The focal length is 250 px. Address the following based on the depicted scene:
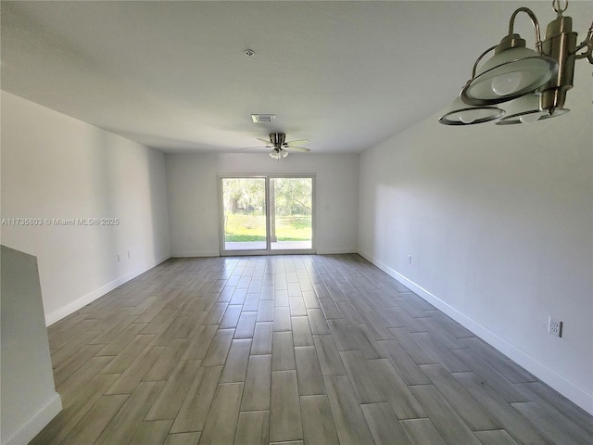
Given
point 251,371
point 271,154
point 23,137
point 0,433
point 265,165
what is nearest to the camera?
point 0,433

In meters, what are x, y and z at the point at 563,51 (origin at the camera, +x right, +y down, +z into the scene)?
(0.84, -0.53, 0.77)

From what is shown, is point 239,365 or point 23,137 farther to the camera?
point 23,137

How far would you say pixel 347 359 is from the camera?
2.12 meters

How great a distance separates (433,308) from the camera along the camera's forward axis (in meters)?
3.08

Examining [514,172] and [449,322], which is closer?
[514,172]

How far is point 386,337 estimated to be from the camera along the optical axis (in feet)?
8.00

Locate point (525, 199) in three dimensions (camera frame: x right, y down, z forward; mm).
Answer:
(1869, -185, 1998)

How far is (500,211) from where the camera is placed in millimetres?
2229

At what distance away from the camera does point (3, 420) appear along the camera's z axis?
51.0 inches

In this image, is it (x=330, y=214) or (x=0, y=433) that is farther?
(x=330, y=214)

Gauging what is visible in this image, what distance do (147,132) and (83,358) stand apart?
10.0ft

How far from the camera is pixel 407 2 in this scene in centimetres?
132

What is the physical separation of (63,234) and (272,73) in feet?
10.1

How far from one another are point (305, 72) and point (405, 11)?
0.84 metres

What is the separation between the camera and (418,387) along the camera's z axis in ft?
5.92

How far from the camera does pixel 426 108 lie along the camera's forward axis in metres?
2.86

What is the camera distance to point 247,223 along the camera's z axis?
5996 mm

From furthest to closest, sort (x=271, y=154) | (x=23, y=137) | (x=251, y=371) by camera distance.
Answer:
1. (x=271, y=154)
2. (x=23, y=137)
3. (x=251, y=371)

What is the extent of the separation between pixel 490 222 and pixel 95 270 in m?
4.88

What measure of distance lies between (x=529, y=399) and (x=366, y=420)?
1186 mm

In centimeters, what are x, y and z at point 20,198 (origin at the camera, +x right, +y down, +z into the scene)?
(-277, -24, 246)

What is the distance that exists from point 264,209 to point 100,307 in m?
3.58
